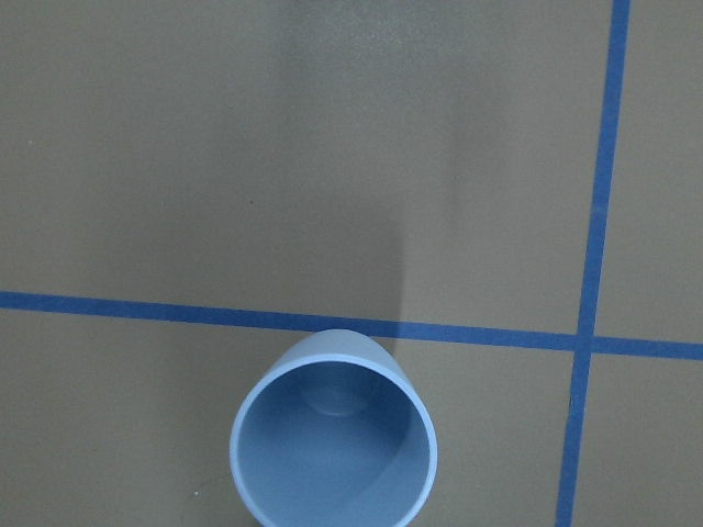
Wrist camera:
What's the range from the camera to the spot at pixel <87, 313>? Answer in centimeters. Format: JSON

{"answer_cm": 29.4}

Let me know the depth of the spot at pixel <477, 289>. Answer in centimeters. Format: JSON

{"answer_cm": 29.6}

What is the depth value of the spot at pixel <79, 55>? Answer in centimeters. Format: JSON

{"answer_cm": 28.3}

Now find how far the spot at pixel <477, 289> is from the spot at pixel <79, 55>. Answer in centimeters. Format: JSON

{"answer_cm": 26.2}

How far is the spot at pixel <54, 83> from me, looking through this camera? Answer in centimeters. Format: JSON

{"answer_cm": 28.4}

